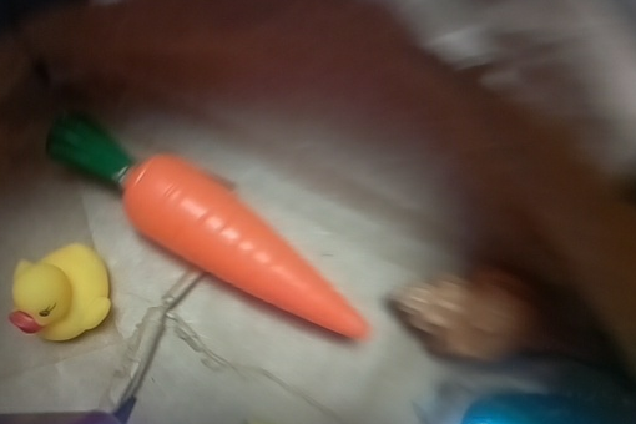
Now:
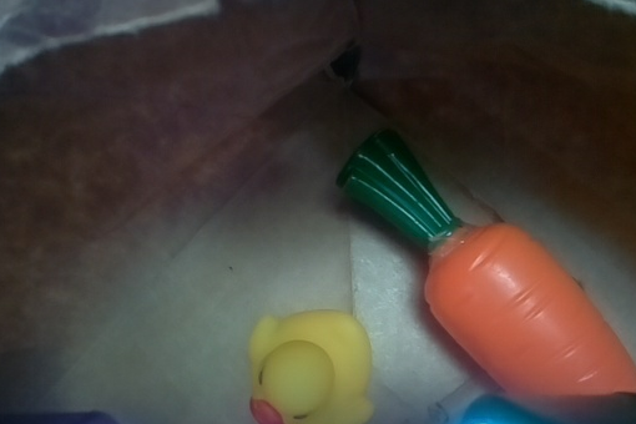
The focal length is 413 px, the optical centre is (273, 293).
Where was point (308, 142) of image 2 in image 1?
[36, 135]
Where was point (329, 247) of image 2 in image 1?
[66, 205]
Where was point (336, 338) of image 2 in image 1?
[68, 259]
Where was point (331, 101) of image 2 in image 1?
[46, 102]
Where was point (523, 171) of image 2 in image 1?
[187, 120]
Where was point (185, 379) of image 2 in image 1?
out of view
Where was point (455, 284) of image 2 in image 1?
[134, 199]
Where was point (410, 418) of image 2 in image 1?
[151, 308]
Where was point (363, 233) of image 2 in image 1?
[89, 191]
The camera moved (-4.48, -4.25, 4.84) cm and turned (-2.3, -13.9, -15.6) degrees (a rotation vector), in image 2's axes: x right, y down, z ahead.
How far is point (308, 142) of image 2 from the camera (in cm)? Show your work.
Match in image 1: (36, 135)
Lens distortion: too large to triangulate
Estimated depth ≈ 12.7 cm
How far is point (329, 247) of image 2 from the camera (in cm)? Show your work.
Match in image 1: (66, 205)
Lens distortion: small
Without the rotation = (66, 205) rotated by (2.3, 13.9, 15.6) degrees = (207, 159)
Shift in x = 207 - 329 = -122 px
Pixels from centre = 207 - 273 = -66 px
Depth = (focal length × move right - pixels from centre × move ahead) / shift = (413 × (-4.48) - (-66) × 4.84) / (-122) = (-1850.24 - (-319.44)) / (-122) = -1530.8 / (-122) = 12.5 cm
